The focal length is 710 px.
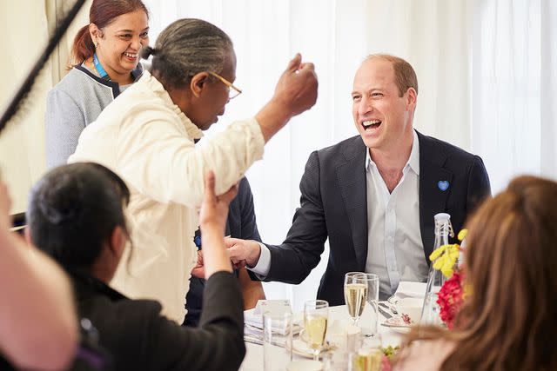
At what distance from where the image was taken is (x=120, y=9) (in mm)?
2721

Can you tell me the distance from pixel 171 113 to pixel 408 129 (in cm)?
144

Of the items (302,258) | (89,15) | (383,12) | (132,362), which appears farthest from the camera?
(383,12)

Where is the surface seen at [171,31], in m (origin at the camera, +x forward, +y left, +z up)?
(1.46, 0.22, 0.32)

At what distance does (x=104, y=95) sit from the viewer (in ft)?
8.90

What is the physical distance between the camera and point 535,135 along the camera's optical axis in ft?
13.4

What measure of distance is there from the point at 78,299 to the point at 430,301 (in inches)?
40.5

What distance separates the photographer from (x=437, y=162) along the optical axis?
2604 millimetres

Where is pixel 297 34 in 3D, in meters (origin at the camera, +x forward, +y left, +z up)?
(3.74, -0.10, 0.80)

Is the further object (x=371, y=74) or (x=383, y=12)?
(x=383, y=12)

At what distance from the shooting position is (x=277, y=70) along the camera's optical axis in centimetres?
371

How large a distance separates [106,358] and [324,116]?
10.3ft

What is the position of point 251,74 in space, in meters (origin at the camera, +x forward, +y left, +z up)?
(3.70, 0.14, 0.58)

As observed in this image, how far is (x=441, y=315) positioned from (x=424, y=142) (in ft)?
4.29

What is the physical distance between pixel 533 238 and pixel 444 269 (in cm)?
48

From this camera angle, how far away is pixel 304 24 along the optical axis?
148 inches

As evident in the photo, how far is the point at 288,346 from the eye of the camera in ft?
5.17

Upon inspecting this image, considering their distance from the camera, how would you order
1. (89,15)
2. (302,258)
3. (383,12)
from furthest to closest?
(383,12) → (89,15) → (302,258)

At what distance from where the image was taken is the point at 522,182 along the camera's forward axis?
108cm

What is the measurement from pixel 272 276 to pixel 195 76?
1.12m

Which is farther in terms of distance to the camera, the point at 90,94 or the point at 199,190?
the point at 90,94

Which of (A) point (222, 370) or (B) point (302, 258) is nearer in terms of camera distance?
(A) point (222, 370)

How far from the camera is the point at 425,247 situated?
247cm
